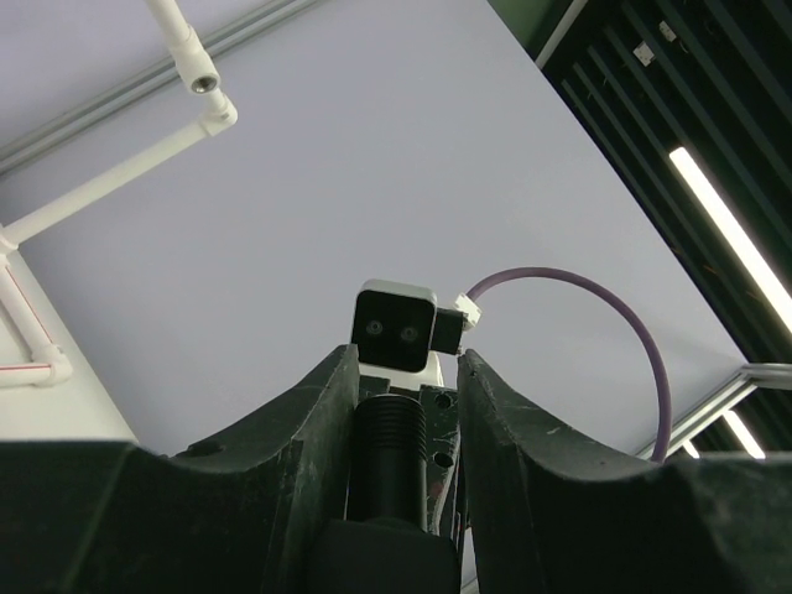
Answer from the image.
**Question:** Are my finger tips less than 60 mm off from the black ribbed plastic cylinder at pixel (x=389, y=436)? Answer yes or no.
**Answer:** yes

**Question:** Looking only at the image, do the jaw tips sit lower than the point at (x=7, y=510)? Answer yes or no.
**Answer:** no

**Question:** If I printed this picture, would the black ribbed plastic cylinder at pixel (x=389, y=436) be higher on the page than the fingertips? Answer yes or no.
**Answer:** no

